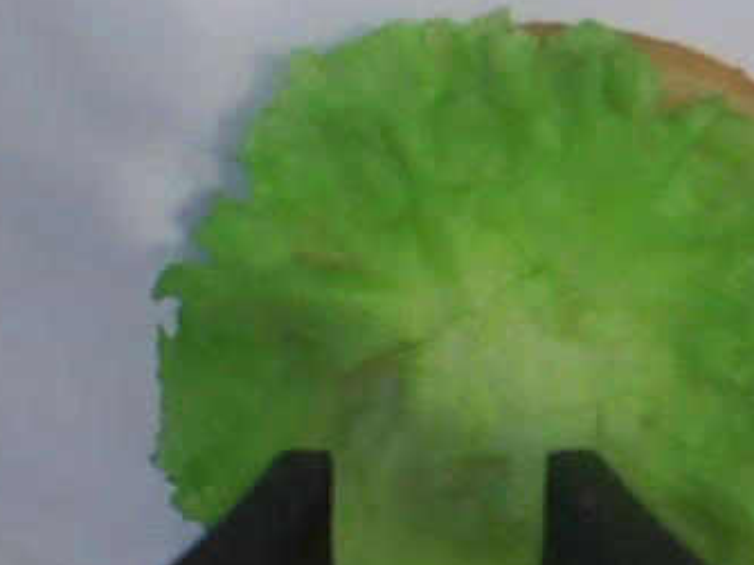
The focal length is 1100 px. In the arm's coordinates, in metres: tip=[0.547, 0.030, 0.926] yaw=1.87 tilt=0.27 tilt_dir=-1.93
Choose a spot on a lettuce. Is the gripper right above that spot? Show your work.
Lettuce: at (487, 262)
Where the gripper would land: (515, 381)
Error right in the image ≈ -0.006 m
Error up in the image ≈ 0.019 m
Image right, in the arm's axes = (cos(yaw), sin(yaw)) = (cos(1.87), sin(1.87)) = (-0.295, 0.956)
Image up, in the arm's axes = (-sin(yaw), cos(yaw)) = (-0.956, -0.295)
Move = error right × image right + error up × image up = -0.006 × (-0.295, 0.956) + 0.019 × (-0.956, -0.295) = (-0.016, -0.011) m
Target = tip + move = (0.547, 0.030) + (-0.016, -0.011) = (0.531, 0.019) m
Length of the move = √((-0.016)² + (-0.011)²) = 0.019 m
Lined up (within 0.02 m)? 0.019 < 0.02, so yes
